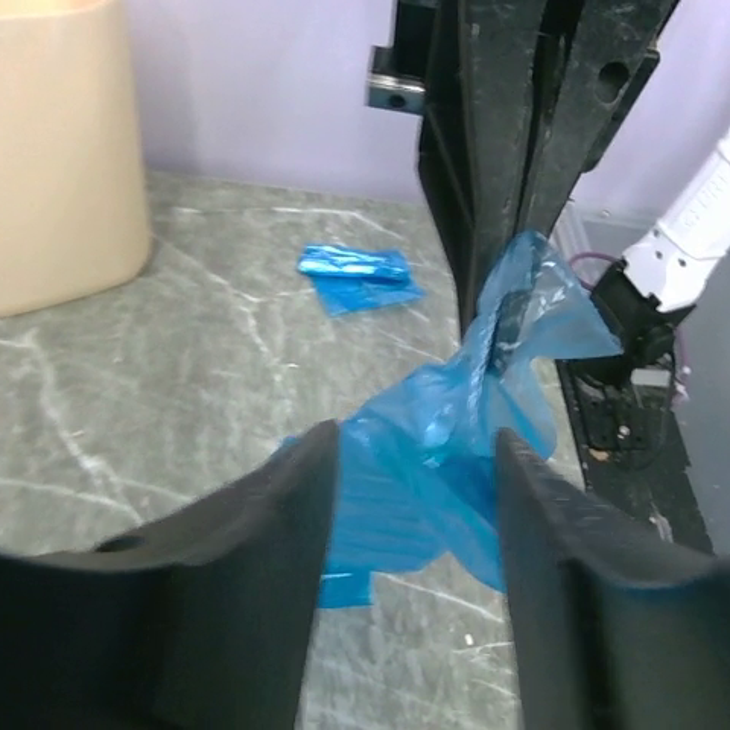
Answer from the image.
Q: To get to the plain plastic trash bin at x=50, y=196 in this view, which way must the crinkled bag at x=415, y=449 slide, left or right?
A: Left
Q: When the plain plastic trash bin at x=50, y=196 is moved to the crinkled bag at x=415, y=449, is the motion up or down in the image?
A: Down
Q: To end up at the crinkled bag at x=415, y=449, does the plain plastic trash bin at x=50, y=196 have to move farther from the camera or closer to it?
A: Closer
